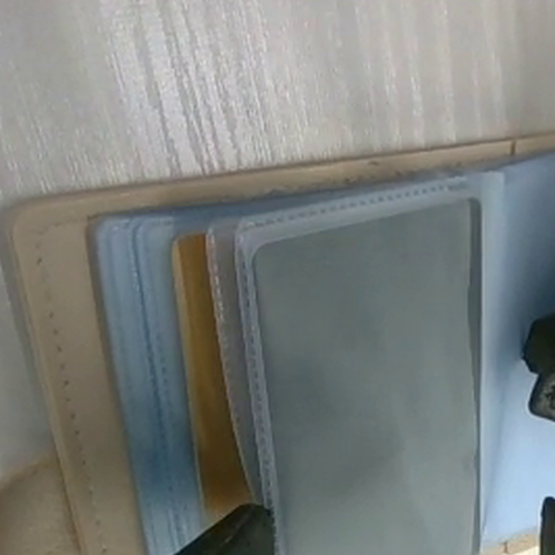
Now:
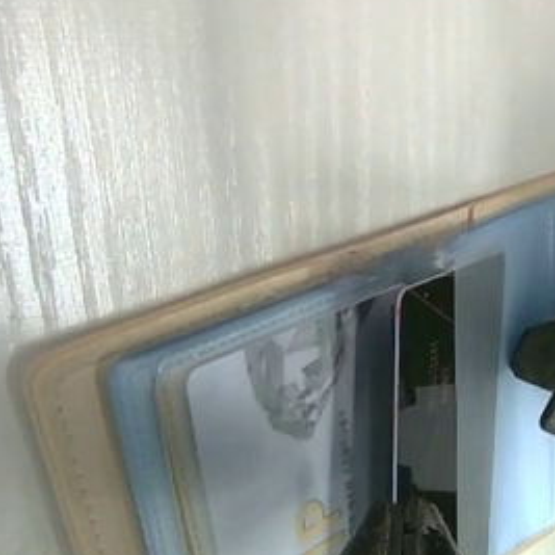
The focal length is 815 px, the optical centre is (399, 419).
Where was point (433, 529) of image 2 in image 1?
on the gripper
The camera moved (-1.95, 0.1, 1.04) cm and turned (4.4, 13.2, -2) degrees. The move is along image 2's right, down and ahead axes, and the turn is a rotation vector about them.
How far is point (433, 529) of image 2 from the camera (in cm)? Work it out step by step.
Match in image 1: it moves with the camera, so can't triangulate
Depth ≈ 12.8 cm
